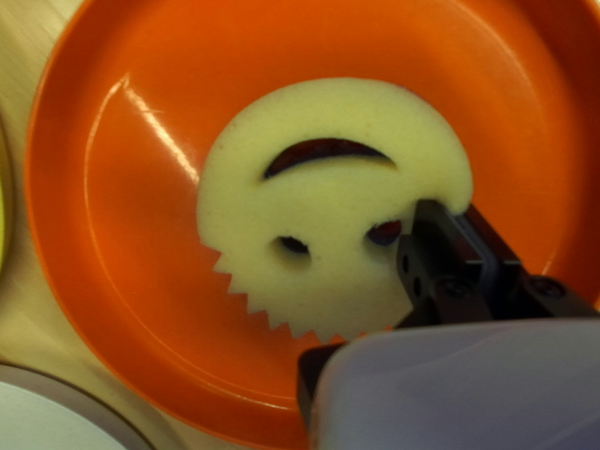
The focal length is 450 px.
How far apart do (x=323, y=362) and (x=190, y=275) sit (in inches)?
5.55

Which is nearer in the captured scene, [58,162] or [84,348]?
[58,162]

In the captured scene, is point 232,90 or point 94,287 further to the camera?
point 94,287

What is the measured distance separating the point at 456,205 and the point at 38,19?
0.186 m

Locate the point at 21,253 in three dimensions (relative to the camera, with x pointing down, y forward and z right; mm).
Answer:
(15, 224, -148)

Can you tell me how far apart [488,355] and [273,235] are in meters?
0.103

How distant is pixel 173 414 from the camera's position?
225mm

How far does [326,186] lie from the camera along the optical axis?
15.6cm

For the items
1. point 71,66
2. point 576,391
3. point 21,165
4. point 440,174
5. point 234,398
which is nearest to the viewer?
point 576,391

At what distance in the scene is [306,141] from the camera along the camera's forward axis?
15.5cm

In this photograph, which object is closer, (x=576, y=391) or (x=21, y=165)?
(x=576, y=391)

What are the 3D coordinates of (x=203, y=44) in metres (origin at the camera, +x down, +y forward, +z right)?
(-0.075, 0.183, -0.040)

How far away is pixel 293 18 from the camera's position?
0.586 ft

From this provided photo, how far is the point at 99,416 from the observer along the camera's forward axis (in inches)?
9.52

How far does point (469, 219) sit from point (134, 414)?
0.745ft

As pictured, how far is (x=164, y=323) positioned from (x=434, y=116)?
0.169m

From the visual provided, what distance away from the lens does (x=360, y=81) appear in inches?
5.69

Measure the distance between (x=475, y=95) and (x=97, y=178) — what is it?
0.562ft

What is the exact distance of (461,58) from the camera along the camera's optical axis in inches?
7.18

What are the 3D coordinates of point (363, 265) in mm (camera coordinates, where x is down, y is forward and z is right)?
(15, 169, 24)

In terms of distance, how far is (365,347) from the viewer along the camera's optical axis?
3.02 inches

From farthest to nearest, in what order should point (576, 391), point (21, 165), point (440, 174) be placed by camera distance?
point (21, 165), point (440, 174), point (576, 391)

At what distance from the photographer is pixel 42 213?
7.59 inches
